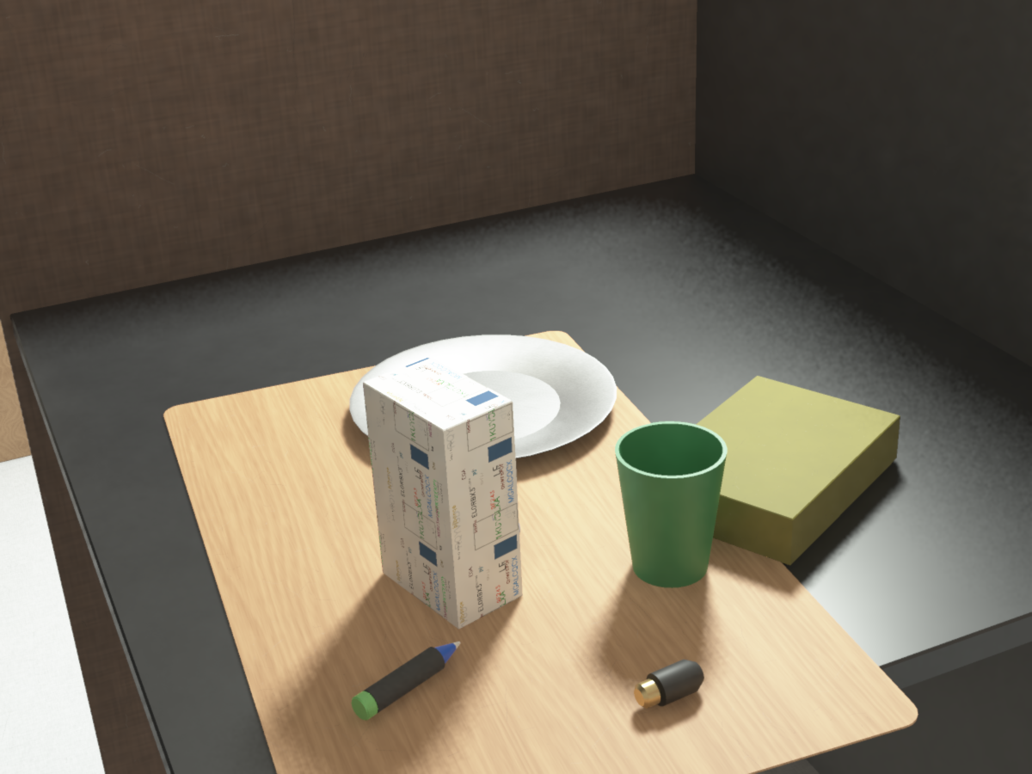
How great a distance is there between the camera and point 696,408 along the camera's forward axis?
1366 mm

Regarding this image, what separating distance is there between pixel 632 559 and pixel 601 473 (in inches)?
5.92

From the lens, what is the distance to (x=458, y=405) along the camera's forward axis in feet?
3.39

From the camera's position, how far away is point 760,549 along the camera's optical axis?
1146mm

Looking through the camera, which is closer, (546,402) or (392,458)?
(392,458)

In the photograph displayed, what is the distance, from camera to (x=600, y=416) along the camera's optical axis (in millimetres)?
1322

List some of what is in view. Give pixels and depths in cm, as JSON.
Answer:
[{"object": "plug", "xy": [669, 684], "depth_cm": 98.6}, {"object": "cup", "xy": [670, 502], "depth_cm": 106.9}]

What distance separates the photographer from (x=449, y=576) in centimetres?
106.6

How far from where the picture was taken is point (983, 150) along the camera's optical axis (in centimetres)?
140.1

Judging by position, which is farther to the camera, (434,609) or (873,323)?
(873,323)

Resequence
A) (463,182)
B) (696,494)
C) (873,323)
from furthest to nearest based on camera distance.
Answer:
(463,182) > (873,323) > (696,494)

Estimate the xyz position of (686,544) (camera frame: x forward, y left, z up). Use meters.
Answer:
(1.093, -0.127, -0.117)

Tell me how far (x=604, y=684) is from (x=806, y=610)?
0.561 feet

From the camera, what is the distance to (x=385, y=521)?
111.7 centimetres

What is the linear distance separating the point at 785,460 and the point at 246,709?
18.50 inches

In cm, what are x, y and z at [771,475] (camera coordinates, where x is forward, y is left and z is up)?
(117.2, -20.4, -7.0)

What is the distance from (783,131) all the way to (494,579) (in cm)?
82.8

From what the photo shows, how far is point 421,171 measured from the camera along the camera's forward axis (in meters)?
1.76
